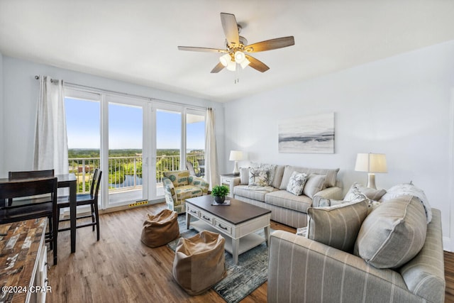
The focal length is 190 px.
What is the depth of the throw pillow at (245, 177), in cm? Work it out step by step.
Endpoints: (244, 167), (244, 184)
Real span ~ 38.0 cm
Span in the image = 184 - 167 = 17 px
Depth = focal length * real span / span in the image = 190 * 38.0 / 17 = 424.7 cm
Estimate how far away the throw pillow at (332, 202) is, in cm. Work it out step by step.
Endpoints: (312, 201), (348, 201)
Real span ~ 38.1 cm
Span in the image = 348 - 312 = 36 px
Depth = focal length * real span / span in the image = 190 * 38.1 / 36 = 201.1 cm
